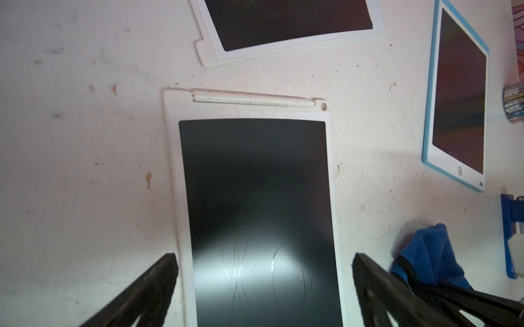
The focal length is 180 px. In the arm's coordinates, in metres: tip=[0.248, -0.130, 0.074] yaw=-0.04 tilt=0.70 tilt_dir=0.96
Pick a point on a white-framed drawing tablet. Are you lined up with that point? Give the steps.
White-framed drawing tablet: at (255, 181)
Where the gripper would land if lowered straight down: (230, 233)
Gap right in the image ≈ 0.021 m
Gap up in the image ≈ 0.041 m
Image right, in the arm's axes = (cos(yaw), sin(yaw)) = (cos(-0.04), sin(-0.04)) = (0.999, -0.040)
Image up, in the arm's axes = (-sin(yaw), cos(yaw)) = (0.040, 0.999)
Move = gap right × image right + gap up × image up = 0.021 × (0.999, -0.040) + 0.041 × (0.040, 0.999) = (0.023, 0.040) m
Target = tip + move = (0.248, -0.130) + (0.023, 0.040) = (0.271, -0.090) m
Distance to move = √(0.023² + 0.040²) = 0.046 m
Lined up (within 0.02 m)? 0.046 ≥ 0.02, so no
